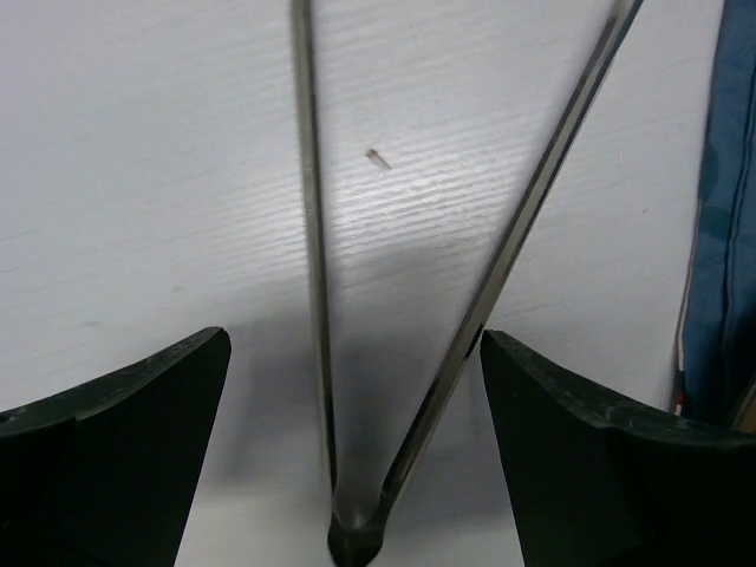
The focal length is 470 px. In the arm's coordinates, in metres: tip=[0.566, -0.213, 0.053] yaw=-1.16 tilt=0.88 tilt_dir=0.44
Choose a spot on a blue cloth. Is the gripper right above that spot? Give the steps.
Blue cloth: pixel (721, 319)
Going straight down, the gripper lands at: (357, 332)
Offset right in the image ≈ 0.130 m
Offset up in the image ≈ 0.006 m
Image right, in the arm's axes = (cos(yaw), sin(yaw)) = (cos(-1.16), sin(-1.16)) = (0.399, -0.917)
Image up, in the arm's axes = (-sin(yaw), cos(yaw)) = (0.917, 0.399)
Move = offset right × image right + offset up × image up = 0.130 × (0.399, -0.917) + 0.006 × (0.917, 0.399) = (0.057, -0.117) m
Target = tip + move = (0.566, -0.213) + (0.057, -0.117) = (0.623, -0.330) m
Distance to move = √(0.057² + (-0.117)²) = 0.130 m
Lined up (within 0.02 m)? 0.130 ≥ 0.02, so no
